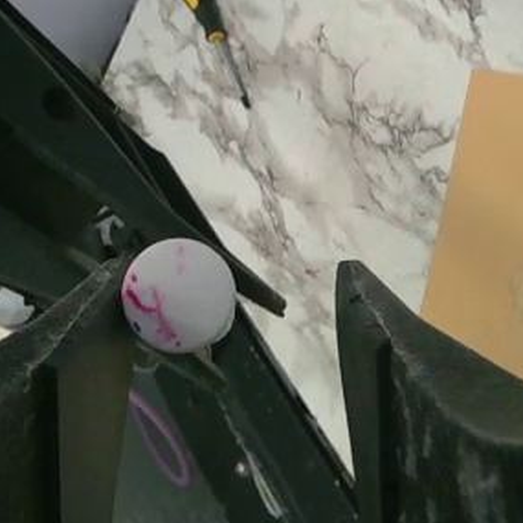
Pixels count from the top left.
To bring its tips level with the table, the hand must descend 29.6 cm.
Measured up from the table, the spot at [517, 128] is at 0.0 cm.
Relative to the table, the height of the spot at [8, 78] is 32.3 cm.
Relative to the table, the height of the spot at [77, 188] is 30.3 cm.
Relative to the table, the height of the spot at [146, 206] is 28.8 cm.
